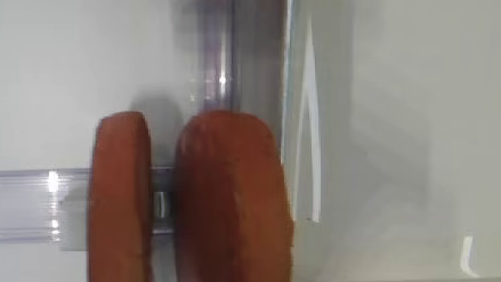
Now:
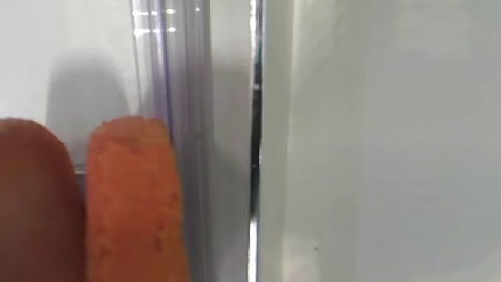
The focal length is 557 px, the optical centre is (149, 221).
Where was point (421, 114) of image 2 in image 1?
[371, 126]
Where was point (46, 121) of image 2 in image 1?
hidden
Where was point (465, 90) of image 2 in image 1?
[396, 110]
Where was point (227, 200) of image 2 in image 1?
hidden
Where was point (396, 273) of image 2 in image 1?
[361, 236]
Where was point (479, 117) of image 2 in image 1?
[405, 127]
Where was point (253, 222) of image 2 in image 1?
hidden
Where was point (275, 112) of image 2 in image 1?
[283, 124]
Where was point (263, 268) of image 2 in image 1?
hidden
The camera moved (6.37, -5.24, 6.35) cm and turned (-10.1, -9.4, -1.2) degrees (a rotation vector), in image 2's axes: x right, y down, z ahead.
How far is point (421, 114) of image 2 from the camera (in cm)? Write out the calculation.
In image 1: (371, 126)
Lens distortion: small
Without the rotation = (371, 126) rotated by (10.1, 9.4, 1.2) degrees = (504, 13)
Disparity in y = 13 - 114 = -101 px
Pixels from centre = 13 - 221 = -208 px
Depth = (focal length * move down - pixels from centre * move ahead) / disparity = (557 * (-5.24) - (-208) * 6.35) / (-101) = (-2918.68 - (-1320.8)) / (-101) = -1597.88 / (-101) = 15.8 cm
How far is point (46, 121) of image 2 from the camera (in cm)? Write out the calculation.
In image 1: hidden, so can't triangulate
Estimated depth ~ 17.9 cm
